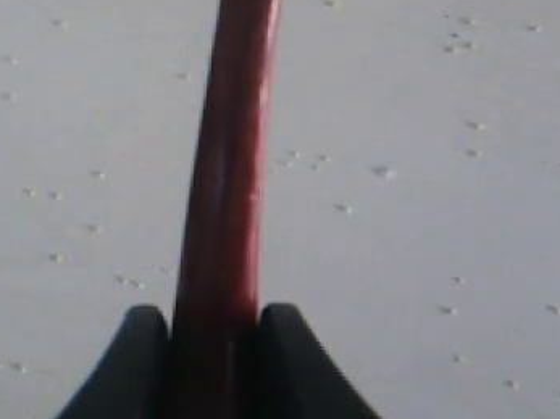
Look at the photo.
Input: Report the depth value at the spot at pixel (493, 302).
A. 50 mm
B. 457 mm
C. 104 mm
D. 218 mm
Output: D.
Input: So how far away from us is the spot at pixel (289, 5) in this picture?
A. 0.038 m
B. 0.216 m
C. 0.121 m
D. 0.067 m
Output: B.
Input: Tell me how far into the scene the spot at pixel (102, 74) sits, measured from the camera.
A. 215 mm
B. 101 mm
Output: A.
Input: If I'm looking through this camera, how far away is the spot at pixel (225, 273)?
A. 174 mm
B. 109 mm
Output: B.
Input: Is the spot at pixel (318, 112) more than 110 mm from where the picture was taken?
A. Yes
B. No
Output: A.
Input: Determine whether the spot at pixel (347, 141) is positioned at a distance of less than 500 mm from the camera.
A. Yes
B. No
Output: A.
